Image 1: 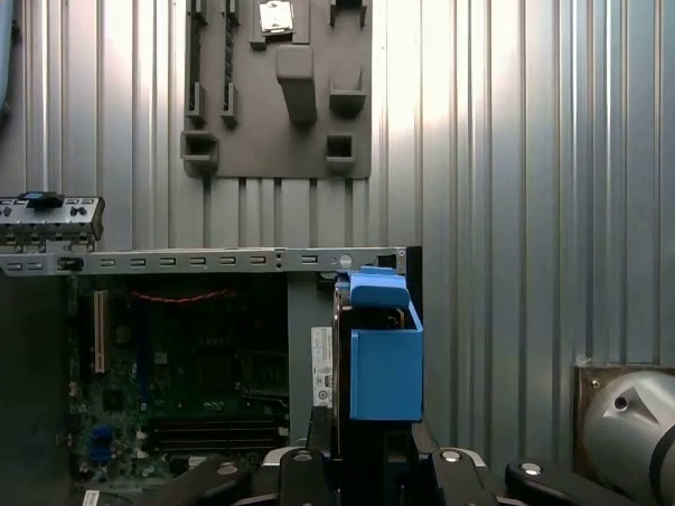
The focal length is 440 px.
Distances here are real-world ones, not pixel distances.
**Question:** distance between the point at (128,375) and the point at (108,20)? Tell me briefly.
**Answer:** About 0.396 meters.

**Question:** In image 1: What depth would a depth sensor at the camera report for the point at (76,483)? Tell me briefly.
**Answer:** 0.479 meters.

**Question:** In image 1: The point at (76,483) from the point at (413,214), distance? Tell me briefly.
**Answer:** It's about 0.474 meters.

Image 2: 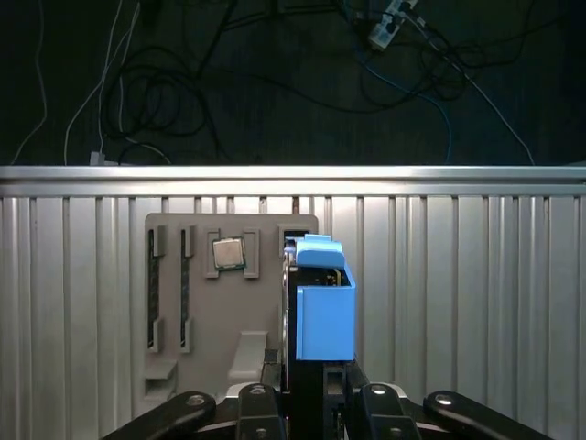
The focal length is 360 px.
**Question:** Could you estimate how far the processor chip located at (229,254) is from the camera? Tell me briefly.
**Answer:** The processor chip located at (229,254) sits about 0.423 meters away.

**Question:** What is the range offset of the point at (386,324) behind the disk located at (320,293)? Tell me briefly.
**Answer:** 0.335 meters behind.

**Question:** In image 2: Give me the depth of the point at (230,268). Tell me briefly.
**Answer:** Roughly 0.425 meters.

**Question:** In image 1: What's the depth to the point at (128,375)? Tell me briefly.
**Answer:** 0.478 meters from the camera.

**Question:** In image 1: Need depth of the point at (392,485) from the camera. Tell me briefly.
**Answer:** 0.120 meters from the camera.

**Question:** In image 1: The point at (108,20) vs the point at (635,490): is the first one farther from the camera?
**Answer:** yes

